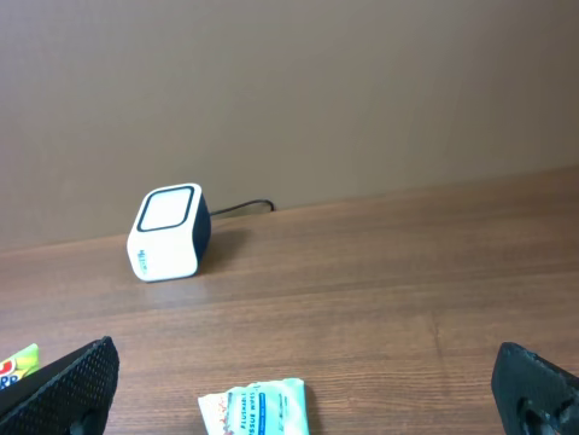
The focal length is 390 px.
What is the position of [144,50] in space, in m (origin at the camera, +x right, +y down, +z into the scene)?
(-0.203, -0.235, 0.554)

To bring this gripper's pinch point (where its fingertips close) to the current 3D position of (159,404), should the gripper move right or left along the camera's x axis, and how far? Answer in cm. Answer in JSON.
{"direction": "left", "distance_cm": 11.3}

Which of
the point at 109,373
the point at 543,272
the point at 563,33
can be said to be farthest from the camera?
the point at 563,33

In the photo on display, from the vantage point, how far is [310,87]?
1.823 feet

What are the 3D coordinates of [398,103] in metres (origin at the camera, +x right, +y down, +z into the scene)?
(0.157, -0.163, 0.553)

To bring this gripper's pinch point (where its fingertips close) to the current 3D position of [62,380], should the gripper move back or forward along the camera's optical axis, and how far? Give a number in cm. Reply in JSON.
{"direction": "back", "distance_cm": 1.9}

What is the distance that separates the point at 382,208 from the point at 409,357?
0.284 m

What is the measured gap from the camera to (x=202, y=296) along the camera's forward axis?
0.469 m

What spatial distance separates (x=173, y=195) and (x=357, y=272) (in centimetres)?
28.4

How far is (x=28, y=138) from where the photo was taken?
633 millimetres

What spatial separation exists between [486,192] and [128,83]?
0.542 meters

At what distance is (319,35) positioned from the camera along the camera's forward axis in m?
0.523

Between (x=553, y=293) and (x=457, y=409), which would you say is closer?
(x=457, y=409)

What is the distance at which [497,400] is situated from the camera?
0.091 metres

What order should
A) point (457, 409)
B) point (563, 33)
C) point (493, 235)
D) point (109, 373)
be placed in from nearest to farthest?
point (109, 373) → point (457, 409) → point (493, 235) → point (563, 33)

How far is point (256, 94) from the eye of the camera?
0.568m

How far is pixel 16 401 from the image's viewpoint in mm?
66

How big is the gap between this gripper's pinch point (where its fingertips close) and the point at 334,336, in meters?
0.281

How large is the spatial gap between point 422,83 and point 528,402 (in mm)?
529

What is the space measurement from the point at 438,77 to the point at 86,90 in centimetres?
51.1

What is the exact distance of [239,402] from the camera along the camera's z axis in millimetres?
269

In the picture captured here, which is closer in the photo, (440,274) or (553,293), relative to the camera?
(553,293)

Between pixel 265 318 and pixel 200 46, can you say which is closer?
pixel 265 318

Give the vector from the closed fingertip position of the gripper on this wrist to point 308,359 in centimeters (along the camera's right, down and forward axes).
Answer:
(1.3, 9.0, 24.9)

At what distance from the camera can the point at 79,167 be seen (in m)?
0.648

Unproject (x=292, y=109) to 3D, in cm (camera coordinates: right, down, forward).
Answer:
(0.5, -15.8, 57.3)

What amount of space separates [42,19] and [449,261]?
0.621 metres
